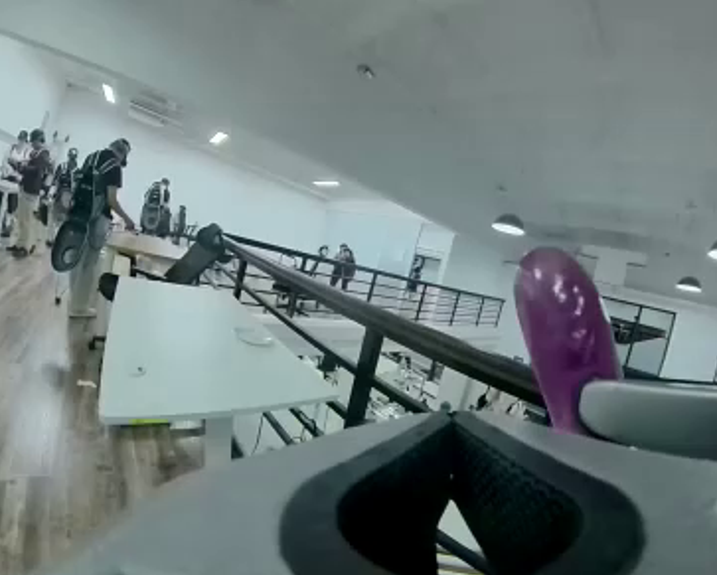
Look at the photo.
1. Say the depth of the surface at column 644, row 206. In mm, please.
approximately 2209mm
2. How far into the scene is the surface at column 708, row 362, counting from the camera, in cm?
approximately 251.5cm
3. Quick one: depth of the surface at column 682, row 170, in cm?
approximately 143.4cm
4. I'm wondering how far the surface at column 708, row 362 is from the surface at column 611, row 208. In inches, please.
approximately 127.3in
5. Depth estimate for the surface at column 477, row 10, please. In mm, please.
approximately 1202mm
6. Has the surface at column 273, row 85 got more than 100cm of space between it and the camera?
yes
